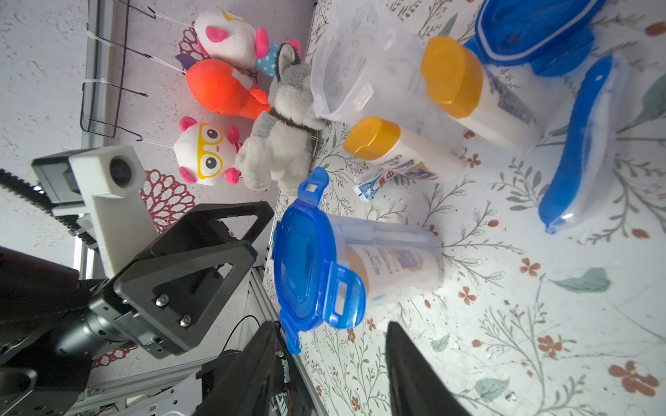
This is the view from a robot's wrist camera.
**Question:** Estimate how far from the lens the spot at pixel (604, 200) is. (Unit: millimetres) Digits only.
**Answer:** 150

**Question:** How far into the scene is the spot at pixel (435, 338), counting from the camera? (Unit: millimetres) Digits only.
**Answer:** 231

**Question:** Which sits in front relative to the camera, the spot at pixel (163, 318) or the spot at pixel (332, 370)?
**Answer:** spot at pixel (163, 318)

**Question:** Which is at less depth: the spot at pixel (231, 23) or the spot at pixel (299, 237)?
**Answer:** spot at pixel (299, 237)

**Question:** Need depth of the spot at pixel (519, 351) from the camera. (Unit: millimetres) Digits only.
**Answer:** 177

